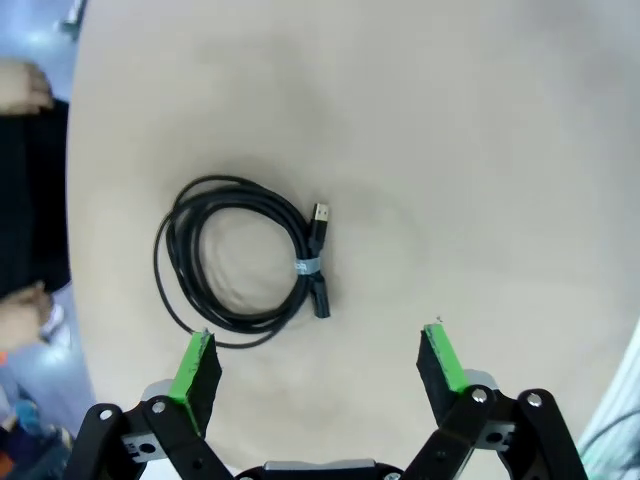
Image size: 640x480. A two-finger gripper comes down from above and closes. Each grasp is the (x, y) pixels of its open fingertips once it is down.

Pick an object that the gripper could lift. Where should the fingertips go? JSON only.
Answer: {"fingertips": [[184, 174], [215, 224]]}

